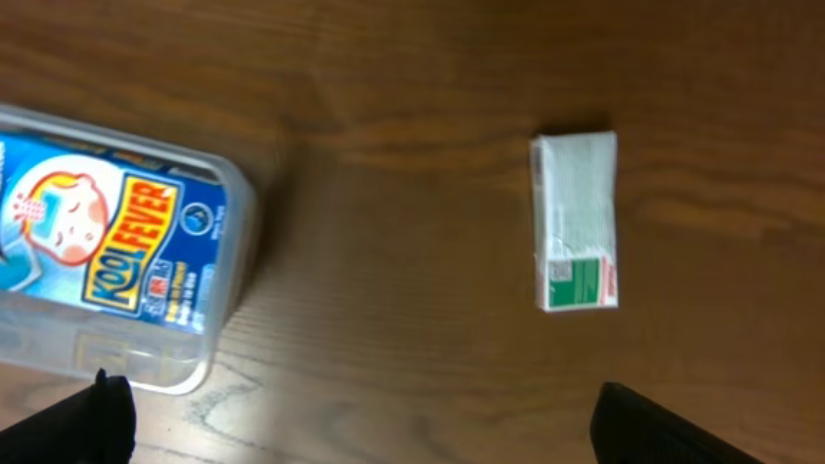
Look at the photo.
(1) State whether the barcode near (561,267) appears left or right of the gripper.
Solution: right
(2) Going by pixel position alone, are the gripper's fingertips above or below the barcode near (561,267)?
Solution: below
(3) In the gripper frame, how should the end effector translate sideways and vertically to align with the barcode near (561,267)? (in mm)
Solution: right: 136 mm / down: 75 mm
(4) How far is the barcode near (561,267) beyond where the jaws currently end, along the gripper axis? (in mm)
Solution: 213 mm
